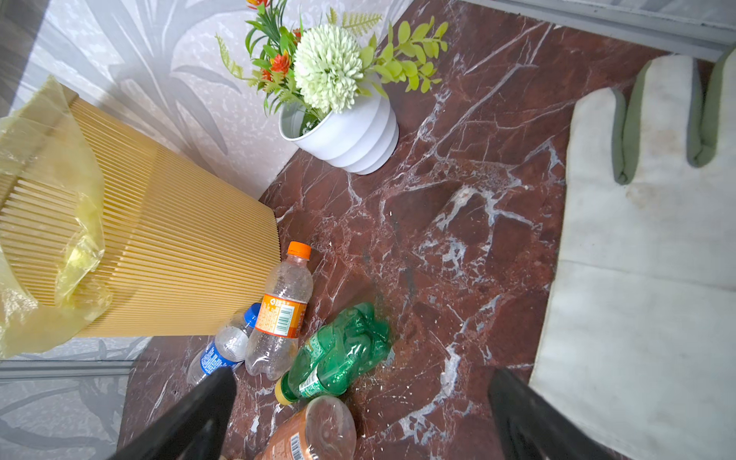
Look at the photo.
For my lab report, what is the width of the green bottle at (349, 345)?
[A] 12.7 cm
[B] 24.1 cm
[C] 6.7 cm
C

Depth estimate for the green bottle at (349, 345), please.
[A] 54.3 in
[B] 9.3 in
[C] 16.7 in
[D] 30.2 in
B

